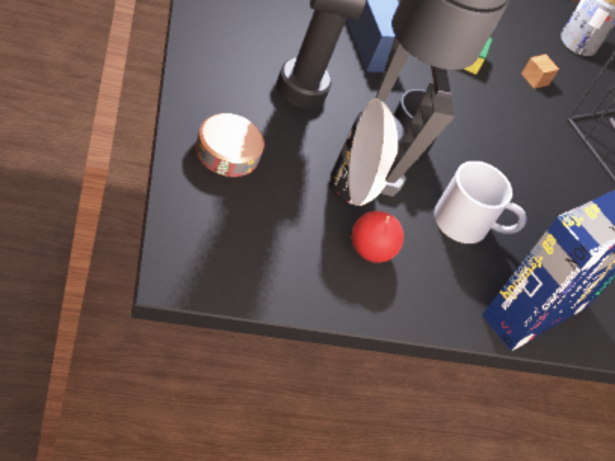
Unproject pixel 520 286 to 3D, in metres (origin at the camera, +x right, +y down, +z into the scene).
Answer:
(0.258, 0.068, 1.133)

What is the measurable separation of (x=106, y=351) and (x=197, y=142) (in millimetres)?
922

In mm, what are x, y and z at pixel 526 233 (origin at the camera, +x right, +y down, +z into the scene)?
(309, 4, 1322)

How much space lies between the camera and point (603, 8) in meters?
1.55

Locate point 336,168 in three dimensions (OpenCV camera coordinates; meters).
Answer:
(0.038, -0.081, 1.241)

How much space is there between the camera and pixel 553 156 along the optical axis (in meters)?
1.44

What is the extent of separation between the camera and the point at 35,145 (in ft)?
7.57

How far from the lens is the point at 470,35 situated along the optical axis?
0.73 m

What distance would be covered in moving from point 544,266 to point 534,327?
96mm

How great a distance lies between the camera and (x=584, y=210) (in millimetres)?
1069

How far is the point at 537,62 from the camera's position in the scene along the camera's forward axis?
152.1 cm

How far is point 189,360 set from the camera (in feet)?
6.78

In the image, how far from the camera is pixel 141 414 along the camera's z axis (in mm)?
1956

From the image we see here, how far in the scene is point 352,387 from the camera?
213.9 cm

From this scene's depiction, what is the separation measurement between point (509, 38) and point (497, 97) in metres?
0.17
